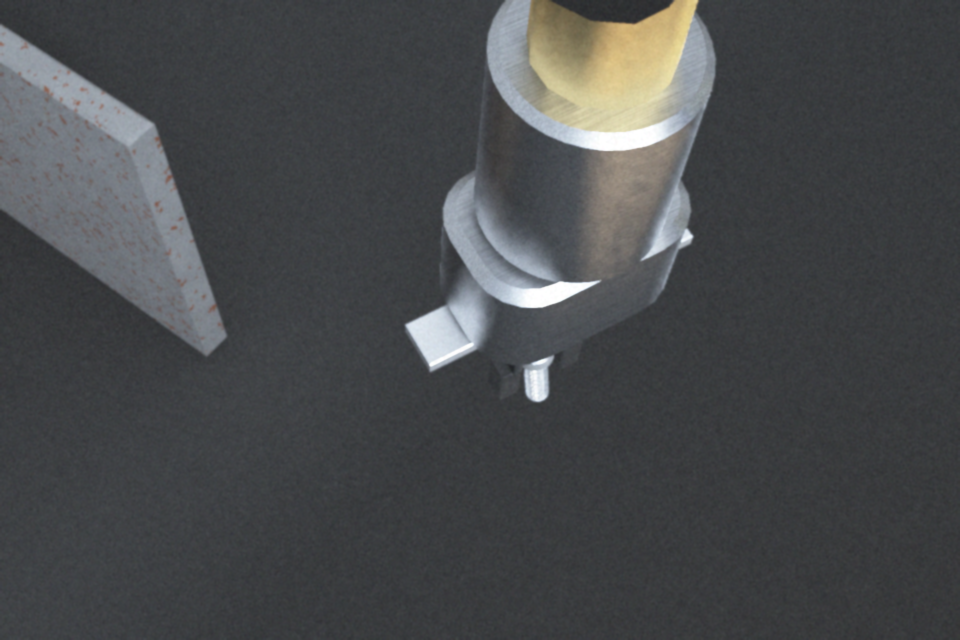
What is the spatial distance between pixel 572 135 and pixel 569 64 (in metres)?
0.019

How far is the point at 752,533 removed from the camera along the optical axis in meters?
1.450

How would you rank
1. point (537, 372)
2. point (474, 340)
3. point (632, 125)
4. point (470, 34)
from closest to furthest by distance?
1. point (632, 125)
2. point (474, 340)
3. point (537, 372)
4. point (470, 34)

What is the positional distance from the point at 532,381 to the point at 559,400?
1012 mm

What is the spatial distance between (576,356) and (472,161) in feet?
4.021

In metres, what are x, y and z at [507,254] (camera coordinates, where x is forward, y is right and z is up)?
(0.402, 0.008, 0.020)

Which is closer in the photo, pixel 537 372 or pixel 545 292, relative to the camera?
pixel 545 292

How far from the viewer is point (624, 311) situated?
0.447 metres

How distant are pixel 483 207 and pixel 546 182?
4.5 cm

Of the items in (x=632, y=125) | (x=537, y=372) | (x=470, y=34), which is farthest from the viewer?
(x=470, y=34)

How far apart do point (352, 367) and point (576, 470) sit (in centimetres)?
29.7

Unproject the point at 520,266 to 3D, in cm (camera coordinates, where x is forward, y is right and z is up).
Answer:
(40.2, 1.2, 1.6)

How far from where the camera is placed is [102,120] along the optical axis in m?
1.258

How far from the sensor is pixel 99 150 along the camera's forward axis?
130.3 centimetres

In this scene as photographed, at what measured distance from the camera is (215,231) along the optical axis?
5.512 feet

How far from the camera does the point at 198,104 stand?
1.795 m

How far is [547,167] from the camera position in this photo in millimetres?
350

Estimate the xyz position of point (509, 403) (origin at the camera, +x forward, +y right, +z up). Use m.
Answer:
(1.541, 0.035, -0.098)

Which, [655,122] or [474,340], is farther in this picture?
[474,340]

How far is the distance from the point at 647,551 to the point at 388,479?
302 mm

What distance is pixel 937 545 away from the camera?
1.440m

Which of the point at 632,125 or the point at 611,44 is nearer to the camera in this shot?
the point at 611,44

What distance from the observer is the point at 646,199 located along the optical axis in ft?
1.203
